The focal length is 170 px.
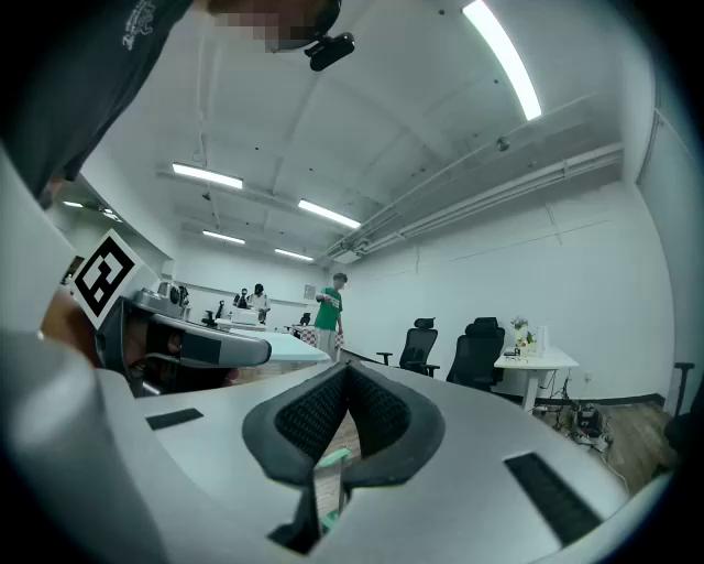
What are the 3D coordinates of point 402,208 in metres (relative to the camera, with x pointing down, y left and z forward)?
(-1.424, -1.061, 3.143)

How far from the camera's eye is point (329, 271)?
6.778 m

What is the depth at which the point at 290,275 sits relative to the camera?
597.0 centimetres

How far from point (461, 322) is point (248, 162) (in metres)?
4.547

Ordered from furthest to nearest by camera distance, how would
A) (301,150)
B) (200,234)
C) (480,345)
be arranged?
(200,234) → (301,150) → (480,345)

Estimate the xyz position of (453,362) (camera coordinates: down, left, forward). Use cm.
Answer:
(88.7, -110.0, 148.3)

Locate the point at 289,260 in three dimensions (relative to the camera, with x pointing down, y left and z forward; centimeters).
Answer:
(-70.0, 226.0, 606.2)

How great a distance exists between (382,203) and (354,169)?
3.298ft

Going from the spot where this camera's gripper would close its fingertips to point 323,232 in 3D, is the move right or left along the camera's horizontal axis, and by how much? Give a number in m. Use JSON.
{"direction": "left", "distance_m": 0.672}

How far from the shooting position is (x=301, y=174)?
2.710 m

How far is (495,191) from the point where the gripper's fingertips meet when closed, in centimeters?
271.1

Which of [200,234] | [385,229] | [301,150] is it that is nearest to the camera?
[301,150]

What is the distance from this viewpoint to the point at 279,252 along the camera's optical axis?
5.481m

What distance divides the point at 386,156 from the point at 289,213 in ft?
7.746

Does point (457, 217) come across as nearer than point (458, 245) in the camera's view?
Yes

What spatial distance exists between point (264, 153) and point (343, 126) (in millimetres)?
1409

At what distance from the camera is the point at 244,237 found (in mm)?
4392

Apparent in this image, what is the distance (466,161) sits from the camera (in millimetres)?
1918

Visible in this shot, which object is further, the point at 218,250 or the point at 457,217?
the point at 218,250

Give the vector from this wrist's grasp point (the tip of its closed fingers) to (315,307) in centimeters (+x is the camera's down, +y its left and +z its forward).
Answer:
(105.1, 131.6, 613.6)

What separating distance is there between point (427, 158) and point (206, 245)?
21.321 ft

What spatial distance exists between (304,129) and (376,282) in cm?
355.0

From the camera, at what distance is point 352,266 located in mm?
5403

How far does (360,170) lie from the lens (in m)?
2.624

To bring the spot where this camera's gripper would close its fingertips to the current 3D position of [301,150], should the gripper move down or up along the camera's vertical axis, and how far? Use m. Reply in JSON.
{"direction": "up", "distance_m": 2.141}

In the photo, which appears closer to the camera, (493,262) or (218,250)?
(493,262)

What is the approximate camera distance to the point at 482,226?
2243mm
